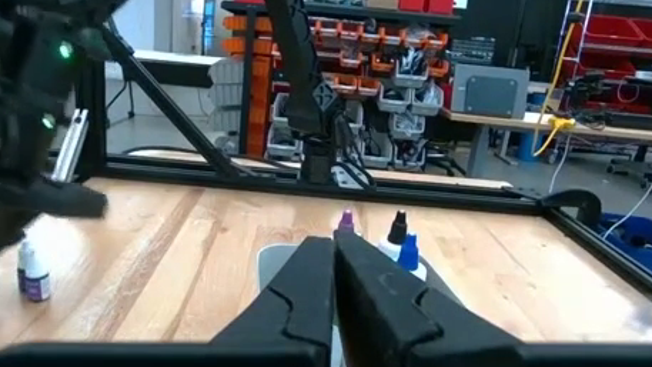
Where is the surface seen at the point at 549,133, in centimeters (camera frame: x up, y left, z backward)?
(24.4, -107.6, -230.9)

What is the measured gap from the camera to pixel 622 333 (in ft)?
1.548

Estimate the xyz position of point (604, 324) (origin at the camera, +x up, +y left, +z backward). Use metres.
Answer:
(-0.139, -0.273, -0.481)

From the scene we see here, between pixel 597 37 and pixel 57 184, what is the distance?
3889mm

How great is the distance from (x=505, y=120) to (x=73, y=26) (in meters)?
2.205

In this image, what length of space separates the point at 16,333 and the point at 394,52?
2094mm

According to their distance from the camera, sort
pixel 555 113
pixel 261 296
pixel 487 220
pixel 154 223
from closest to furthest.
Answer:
pixel 261 296 < pixel 154 223 < pixel 487 220 < pixel 555 113

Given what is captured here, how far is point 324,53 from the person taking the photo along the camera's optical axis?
2.234 m

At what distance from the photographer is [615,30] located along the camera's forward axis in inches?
137.95

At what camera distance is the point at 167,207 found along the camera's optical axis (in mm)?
626

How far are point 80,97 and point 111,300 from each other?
38.6 cm

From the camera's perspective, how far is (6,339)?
1.130ft

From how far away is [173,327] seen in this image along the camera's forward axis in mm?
388

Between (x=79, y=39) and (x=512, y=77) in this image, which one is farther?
(x=512, y=77)

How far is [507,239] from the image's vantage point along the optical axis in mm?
662

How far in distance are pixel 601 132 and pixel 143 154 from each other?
90.20 inches

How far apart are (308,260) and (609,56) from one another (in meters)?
4.058

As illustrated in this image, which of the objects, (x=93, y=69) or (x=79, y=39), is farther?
(x=93, y=69)

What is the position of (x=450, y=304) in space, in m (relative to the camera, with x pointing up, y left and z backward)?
(-0.018, -0.018, -0.070)

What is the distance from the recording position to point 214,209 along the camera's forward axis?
2.099 feet

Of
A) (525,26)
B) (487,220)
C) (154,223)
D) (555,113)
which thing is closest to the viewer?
(154,223)

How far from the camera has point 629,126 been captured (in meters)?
2.511

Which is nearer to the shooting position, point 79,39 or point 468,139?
point 79,39
